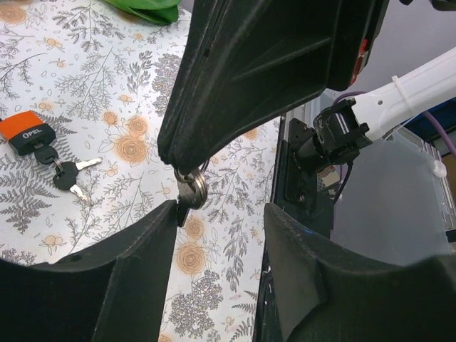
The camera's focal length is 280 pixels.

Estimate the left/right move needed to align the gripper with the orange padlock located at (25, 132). 0.225 meters to the left to line up with the orange padlock located at (25, 132).
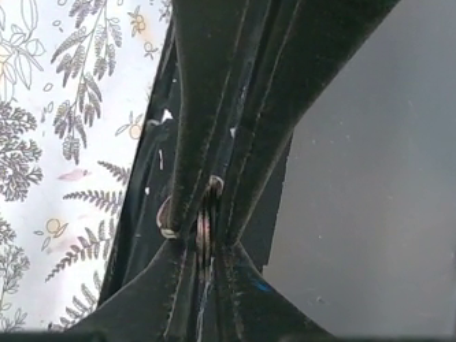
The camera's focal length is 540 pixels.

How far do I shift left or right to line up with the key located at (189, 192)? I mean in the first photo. 0.013 meters to the left.
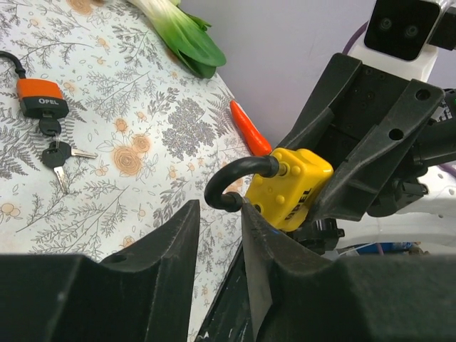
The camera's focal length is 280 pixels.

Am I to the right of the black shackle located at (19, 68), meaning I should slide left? yes
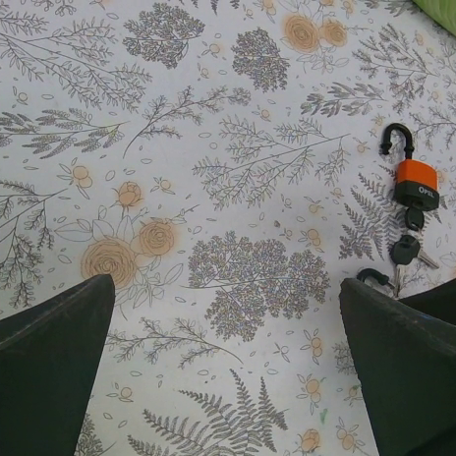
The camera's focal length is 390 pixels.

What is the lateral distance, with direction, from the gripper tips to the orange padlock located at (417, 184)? Around 0.184 meters to the right.
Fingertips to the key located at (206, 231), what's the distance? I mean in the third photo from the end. 0.028 meters, roughly.
